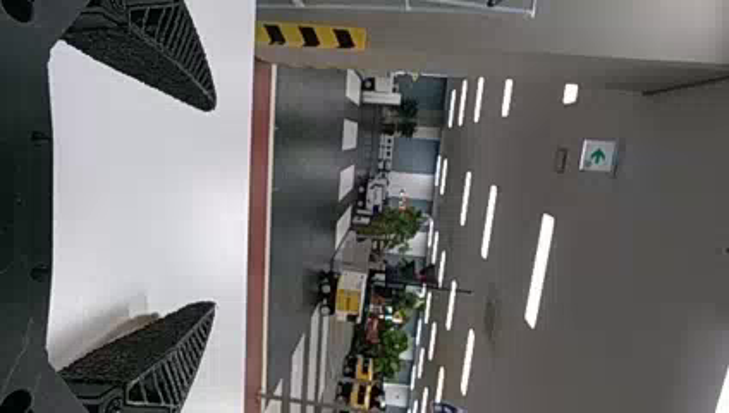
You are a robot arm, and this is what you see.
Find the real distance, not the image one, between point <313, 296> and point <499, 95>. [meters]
4.70m
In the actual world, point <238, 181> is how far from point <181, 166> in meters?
0.14m
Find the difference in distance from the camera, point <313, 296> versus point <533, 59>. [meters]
3.45m
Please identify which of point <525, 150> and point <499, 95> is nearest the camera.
Point <525, 150>
